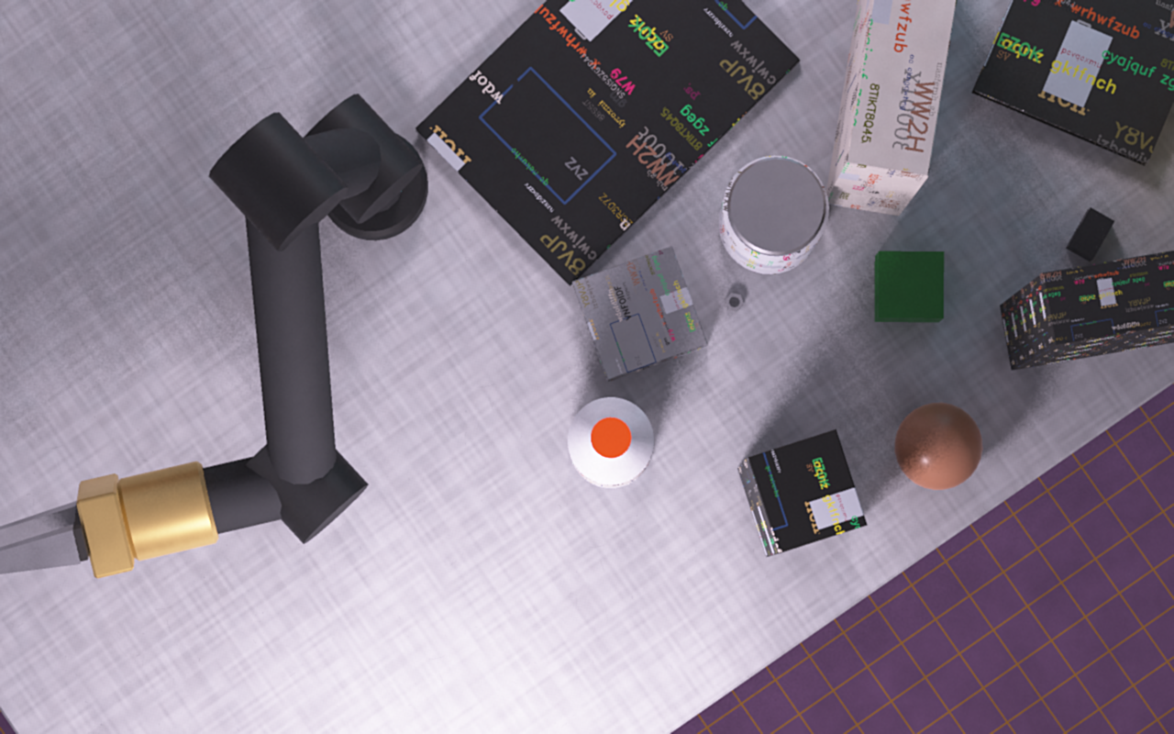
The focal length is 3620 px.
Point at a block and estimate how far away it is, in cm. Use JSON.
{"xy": [1090, 234], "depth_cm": 278.3}
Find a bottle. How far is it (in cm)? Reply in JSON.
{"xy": [611, 442], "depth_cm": 264.9}
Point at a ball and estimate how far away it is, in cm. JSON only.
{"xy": [938, 446], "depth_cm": 272.7}
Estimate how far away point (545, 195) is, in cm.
279.8
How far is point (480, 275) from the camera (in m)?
2.81
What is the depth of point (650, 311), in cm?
277.5
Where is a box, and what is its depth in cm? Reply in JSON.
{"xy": [639, 314], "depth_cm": 277.5}
